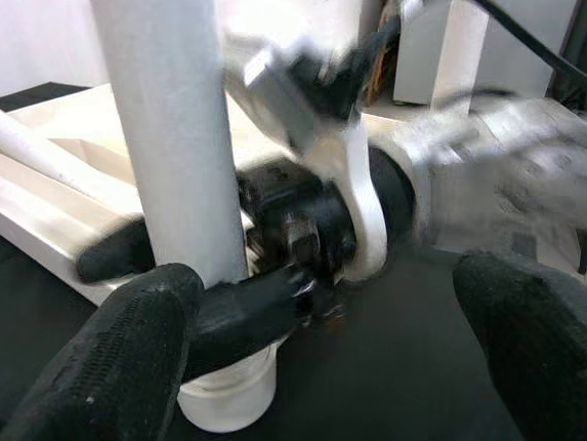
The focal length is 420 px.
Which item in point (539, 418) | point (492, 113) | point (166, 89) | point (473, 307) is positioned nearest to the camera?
point (539, 418)

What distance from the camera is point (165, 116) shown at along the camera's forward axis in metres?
0.144

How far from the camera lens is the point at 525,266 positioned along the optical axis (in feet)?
0.262

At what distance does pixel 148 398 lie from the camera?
0.069 meters

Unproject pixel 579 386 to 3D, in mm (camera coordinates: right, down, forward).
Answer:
(42, 24, 60)

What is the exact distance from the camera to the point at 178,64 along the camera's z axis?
0.138m

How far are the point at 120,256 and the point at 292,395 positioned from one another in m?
0.131

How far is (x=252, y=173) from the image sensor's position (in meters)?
0.184

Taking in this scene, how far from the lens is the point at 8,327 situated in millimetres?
301

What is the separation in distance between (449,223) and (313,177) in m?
0.073

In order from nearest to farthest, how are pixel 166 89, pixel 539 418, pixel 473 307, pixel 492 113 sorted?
pixel 539 418, pixel 473 307, pixel 166 89, pixel 492 113

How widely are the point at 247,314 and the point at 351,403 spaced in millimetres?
128

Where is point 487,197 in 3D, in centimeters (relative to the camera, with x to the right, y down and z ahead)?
(8.8, -1.0, 18.8)

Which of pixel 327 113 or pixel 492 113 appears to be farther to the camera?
pixel 492 113

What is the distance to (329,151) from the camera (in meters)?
0.163

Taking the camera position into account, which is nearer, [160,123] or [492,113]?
[160,123]

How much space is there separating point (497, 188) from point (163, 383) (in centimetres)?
16.5

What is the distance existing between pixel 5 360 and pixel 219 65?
25.8cm

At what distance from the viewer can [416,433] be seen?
0.733ft

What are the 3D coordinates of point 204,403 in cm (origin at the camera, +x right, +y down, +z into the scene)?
(-4.8, 9.8, 22.0)

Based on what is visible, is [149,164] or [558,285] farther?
[149,164]

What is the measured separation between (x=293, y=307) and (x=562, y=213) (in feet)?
0.428

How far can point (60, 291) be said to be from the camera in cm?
32.8
